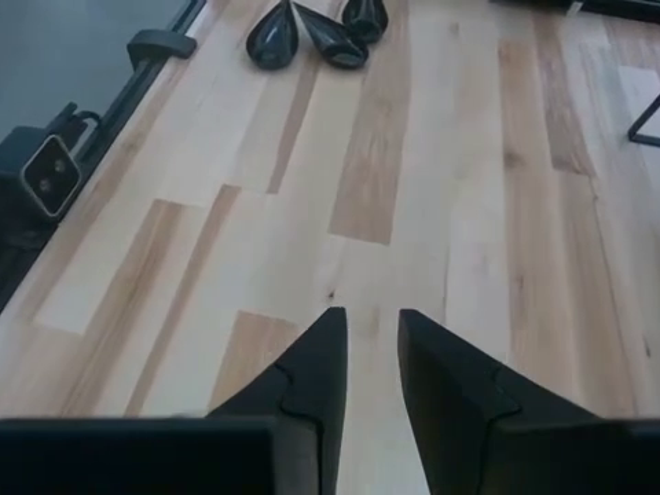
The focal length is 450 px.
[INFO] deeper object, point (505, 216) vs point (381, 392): Point (505, 216)
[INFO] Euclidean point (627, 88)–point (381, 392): 16.7 in
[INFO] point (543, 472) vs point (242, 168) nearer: Point (543, 472)
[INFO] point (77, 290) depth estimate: 11.4 in
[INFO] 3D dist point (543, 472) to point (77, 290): 12.1 in
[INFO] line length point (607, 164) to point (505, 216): 4.9 in
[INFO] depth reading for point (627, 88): 18.1 in
